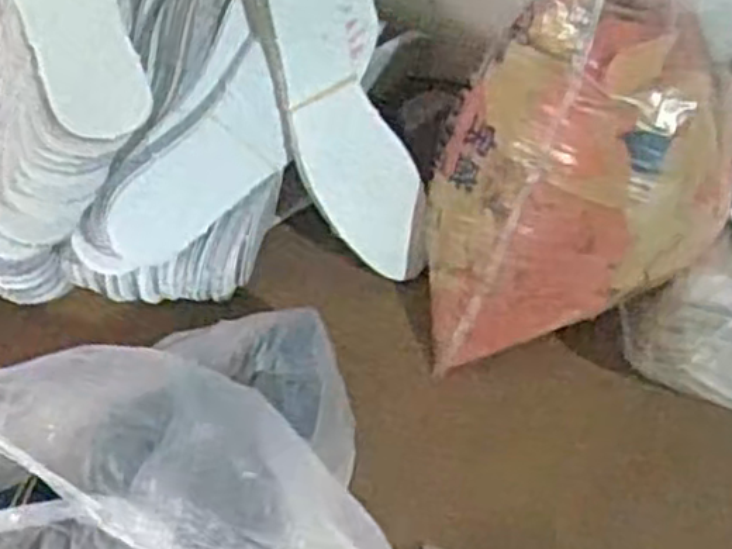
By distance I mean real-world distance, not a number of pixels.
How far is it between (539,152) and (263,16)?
0.224 meters

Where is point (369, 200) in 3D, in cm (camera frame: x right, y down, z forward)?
(0.2, -5.9, 77.0)

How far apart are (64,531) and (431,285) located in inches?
13.60

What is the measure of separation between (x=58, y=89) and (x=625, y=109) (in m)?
0.378

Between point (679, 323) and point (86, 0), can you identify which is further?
point (679, 323)

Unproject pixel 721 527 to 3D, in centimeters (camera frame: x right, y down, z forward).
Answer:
(26.1, 18.6, 72.6)

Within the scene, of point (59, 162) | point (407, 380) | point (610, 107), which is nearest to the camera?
point (59, 162)

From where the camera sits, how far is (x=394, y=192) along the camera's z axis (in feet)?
2.547

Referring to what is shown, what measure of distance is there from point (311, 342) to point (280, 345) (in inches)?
0.87

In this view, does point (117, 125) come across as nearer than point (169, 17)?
Yes

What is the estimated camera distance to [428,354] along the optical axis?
0.757 m

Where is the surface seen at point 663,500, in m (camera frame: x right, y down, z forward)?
(0.221, 0.169, 0.733)

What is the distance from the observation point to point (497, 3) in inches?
30.44

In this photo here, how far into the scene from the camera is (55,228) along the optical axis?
2.058 feet

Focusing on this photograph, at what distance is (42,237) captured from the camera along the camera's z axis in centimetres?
63.2

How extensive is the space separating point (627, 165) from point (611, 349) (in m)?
0.158

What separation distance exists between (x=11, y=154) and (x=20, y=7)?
0.097 m

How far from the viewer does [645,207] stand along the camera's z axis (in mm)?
698

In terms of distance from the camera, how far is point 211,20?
72.0 cm

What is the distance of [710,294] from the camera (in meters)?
0.705

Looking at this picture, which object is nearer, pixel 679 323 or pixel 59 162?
pixel 59 162

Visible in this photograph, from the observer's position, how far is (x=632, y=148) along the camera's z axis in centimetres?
68.4

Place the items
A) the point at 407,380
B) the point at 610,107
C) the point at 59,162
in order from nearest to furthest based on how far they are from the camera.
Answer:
the point at 59,162, the point at 610,107, the point at 407,380
